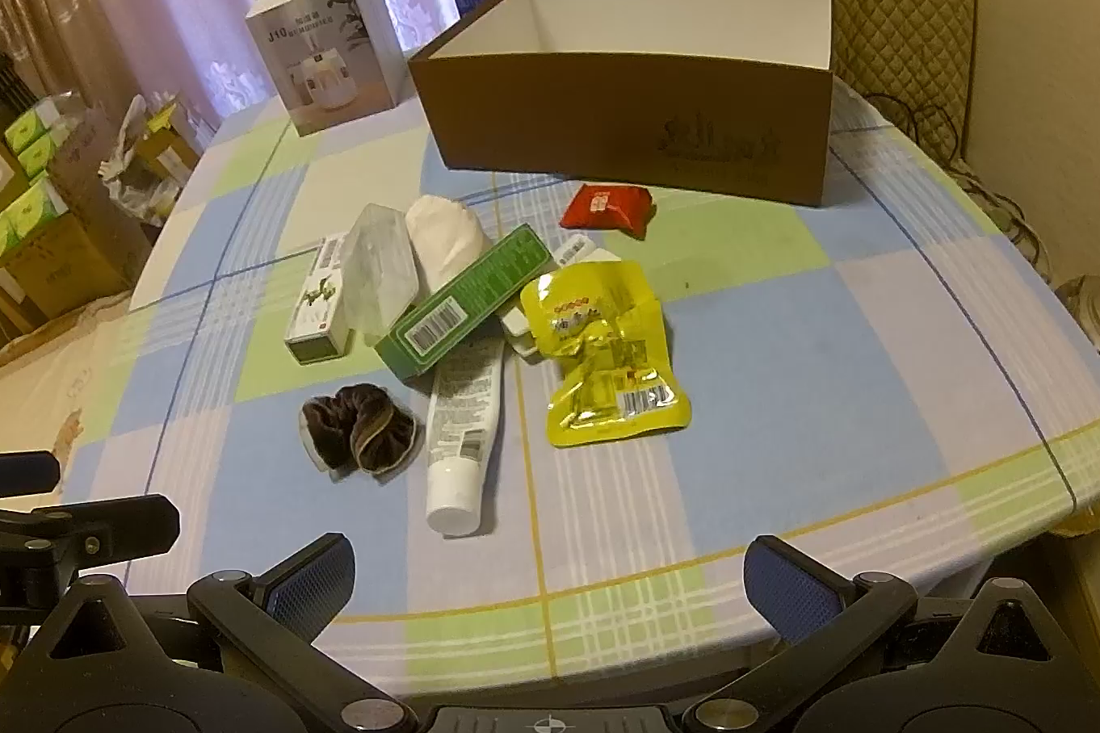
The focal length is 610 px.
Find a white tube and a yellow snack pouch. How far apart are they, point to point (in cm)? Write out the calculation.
White tube: pixel (467, 378), depth ~ 36.6 cm
Yellow snack pouch: pixel (592, 316), depth ~ 34.0 cm
Difference in the image plane ~ 8.2 cm
Depth difference = 36.6 - 34.0 = 2.6 cm
Straight-line distance = sqrt(difference in the image plane**2 + depth difference**2) = sqrt(8.2**2 + 2.6**2) = 8.6 cm
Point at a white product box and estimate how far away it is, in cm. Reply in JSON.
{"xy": [323, 31], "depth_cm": 55.5}
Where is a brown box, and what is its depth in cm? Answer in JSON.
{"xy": [669, 79], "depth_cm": 37.4}
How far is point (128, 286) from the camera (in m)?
1.124
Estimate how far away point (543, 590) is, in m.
0.282
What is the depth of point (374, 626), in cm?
28.5
